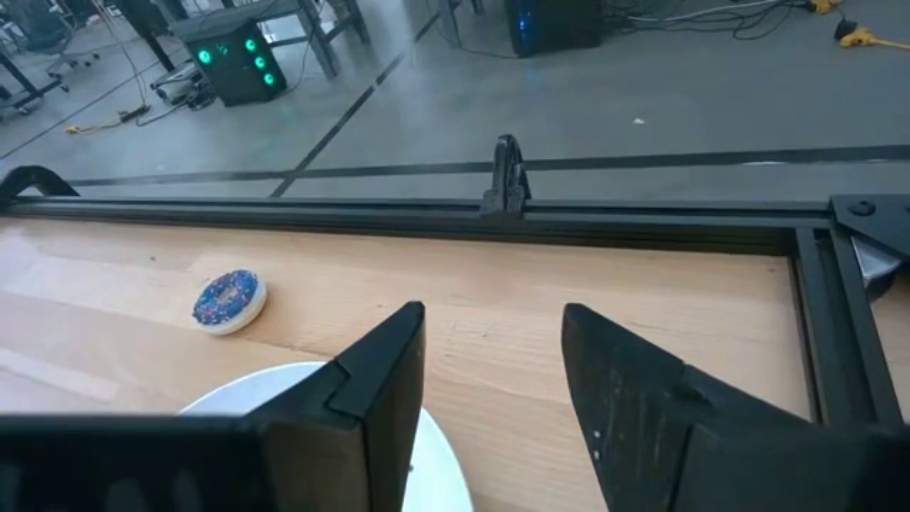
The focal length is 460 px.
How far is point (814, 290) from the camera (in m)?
0.195
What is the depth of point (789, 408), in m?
0.180
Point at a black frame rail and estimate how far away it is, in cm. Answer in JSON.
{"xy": [804, 232], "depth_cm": 21.7}
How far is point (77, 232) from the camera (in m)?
0.492
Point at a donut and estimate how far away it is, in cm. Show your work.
Location: (232, 297)
Opposite edges: (199, 325), (259, 280)
Span in the image = sqrt((259 - 199)^2 + (325 - 280)^2) = 75 px
Physical span: about 4.7 cm
Depth = focal length * physical span / span in the image = 460 * 4.7 / 75 = 28.8 cm
